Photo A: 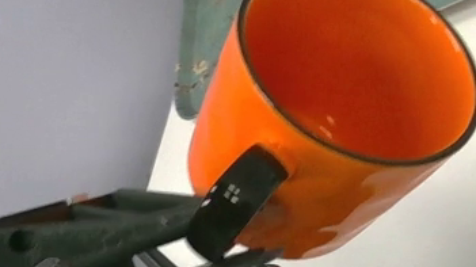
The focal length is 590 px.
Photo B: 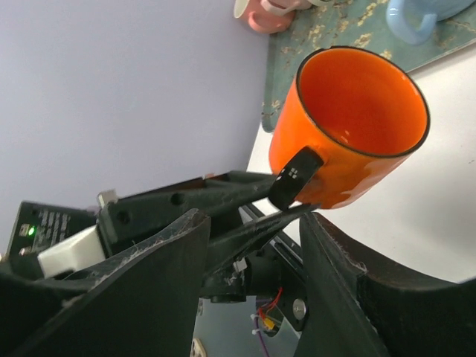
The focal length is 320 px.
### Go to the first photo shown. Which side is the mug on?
Right

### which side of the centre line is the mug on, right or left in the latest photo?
Right

